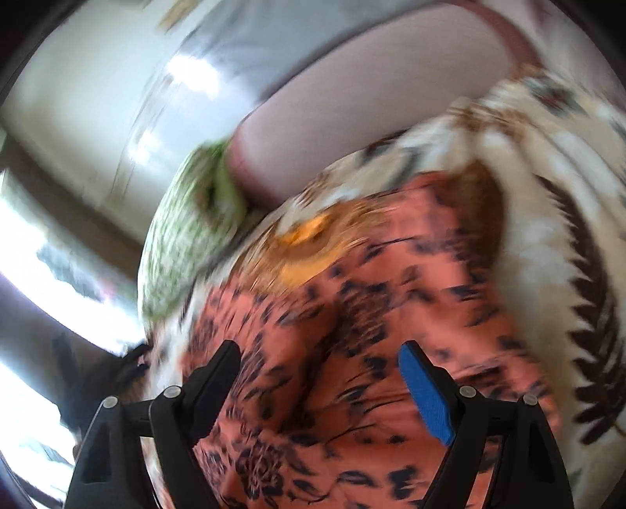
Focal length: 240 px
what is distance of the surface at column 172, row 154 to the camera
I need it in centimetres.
Approximately 68.8 cm.
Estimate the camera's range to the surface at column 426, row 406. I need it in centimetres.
Approximately 7.6 cm.
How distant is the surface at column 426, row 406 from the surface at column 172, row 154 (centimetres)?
Approximately 98.2 cm.
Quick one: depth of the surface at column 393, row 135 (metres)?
Approximately 0.322 m.
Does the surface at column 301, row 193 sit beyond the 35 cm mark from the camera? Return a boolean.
True
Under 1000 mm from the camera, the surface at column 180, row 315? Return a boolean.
True
